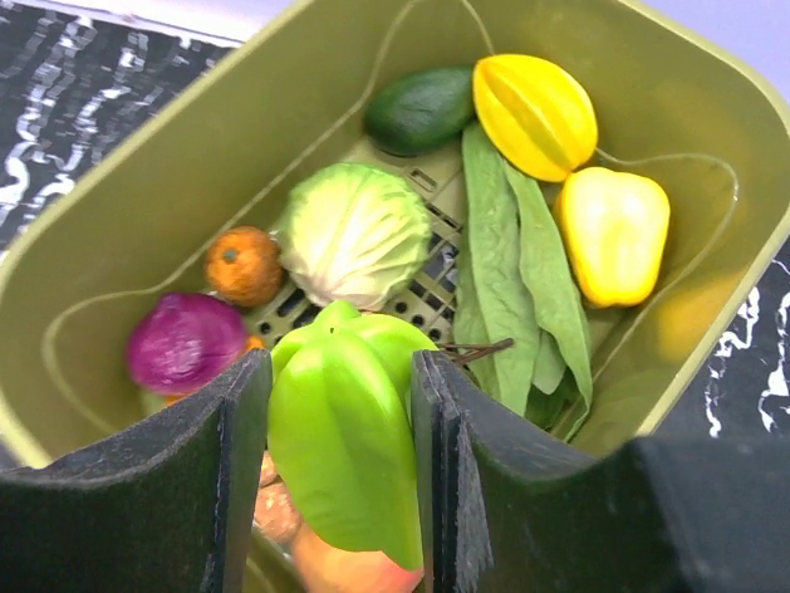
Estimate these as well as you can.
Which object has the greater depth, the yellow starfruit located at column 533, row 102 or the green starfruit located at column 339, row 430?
The yellow starfruit.
